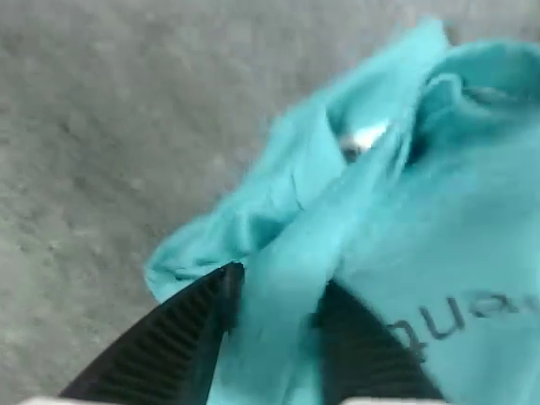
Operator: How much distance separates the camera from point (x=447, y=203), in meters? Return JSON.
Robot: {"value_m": 0.130}
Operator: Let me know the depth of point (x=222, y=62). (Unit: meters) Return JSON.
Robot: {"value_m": 0.128}
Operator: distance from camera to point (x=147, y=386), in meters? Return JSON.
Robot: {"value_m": 0.082}
